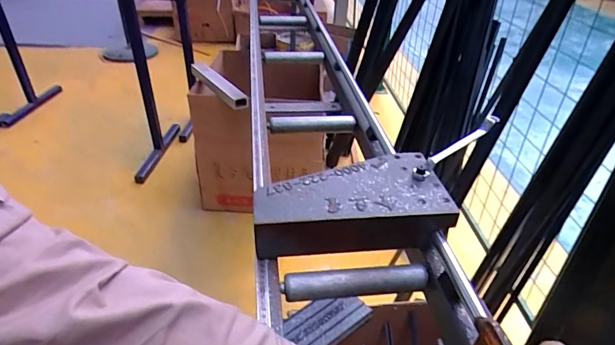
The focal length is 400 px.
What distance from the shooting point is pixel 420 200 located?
1.834ft

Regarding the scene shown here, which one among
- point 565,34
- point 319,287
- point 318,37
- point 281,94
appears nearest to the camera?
point 319,287

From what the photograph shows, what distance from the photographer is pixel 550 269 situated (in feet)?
3.579

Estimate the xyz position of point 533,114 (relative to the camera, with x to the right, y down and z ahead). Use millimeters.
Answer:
(630, -163, 1127)

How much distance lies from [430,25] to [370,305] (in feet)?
4.329

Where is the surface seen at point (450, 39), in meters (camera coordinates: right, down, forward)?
(0.497, -0.462, 1.406)

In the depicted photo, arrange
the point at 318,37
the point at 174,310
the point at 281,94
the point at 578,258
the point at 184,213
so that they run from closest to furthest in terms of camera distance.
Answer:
1. the point at 174,310
2. the point at 578,258
3. the point at 281,94
4. the point at 318,37
5. the point at 184,213

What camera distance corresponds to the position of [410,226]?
541 mm

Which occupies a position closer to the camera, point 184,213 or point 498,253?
point 498,253

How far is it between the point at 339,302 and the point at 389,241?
0.468 m

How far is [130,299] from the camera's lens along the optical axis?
0.811 ft

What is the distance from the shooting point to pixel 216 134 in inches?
54.22

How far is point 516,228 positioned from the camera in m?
1.051

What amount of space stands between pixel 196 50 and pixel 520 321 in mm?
2231

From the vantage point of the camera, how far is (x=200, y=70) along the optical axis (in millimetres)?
1415

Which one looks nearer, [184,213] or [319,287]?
[319,287]

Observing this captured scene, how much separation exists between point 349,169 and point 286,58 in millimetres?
677

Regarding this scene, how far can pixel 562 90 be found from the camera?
103.8 cm

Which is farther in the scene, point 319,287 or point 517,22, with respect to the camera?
point 517,22

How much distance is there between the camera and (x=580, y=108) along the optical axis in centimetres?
81.4

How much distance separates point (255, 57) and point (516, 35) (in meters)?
0.823

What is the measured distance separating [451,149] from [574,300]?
72.4cm

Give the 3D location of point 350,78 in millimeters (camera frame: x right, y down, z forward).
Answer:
(111, -241, 1032)
